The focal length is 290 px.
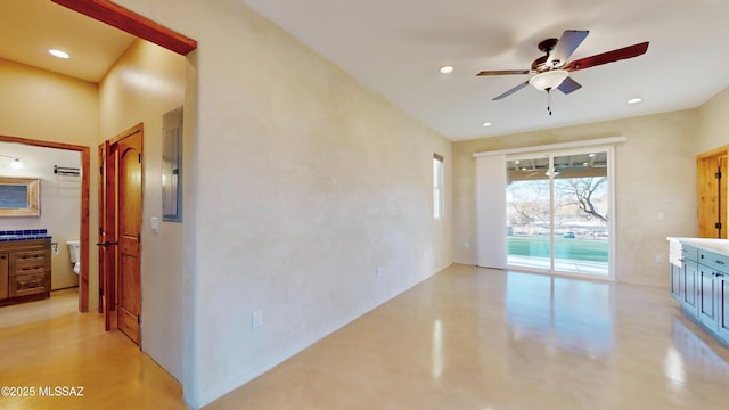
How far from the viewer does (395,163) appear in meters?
4.23

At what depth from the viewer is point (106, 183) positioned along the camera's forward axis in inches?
127

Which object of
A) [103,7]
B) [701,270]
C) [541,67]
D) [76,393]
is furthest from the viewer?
[701,270]

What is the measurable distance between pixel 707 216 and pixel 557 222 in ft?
6.14

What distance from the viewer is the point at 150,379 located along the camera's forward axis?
220cm

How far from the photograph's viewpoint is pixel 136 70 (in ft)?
9.00

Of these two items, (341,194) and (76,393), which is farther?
(341,194)

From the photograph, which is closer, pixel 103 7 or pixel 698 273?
pixel 103 7

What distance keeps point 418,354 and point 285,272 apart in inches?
53.9

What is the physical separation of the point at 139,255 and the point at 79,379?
0.98 meters

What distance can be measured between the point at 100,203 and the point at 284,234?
269 centimetres

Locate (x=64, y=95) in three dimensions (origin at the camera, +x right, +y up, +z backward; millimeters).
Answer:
(-3574, 1309, -3457)

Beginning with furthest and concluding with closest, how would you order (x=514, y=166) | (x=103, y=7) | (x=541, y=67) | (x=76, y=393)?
(x=514, y=166) > (x=541, y=67) > (x=76, y=393) > (x=103, y=7)

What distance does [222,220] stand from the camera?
1.98 metres

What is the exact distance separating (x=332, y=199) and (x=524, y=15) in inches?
88.3

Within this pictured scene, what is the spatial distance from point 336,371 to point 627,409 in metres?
1.94

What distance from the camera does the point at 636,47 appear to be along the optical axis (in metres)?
2.07

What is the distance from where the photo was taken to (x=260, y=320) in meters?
2.25

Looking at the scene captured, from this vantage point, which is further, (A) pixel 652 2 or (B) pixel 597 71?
(B) pixel 597 71

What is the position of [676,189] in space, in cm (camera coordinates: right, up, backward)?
(494, 24, -460)

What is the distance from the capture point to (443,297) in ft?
13.5

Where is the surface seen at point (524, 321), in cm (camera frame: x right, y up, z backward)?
(181, -132, -328)

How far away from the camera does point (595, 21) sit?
2326 millimetres
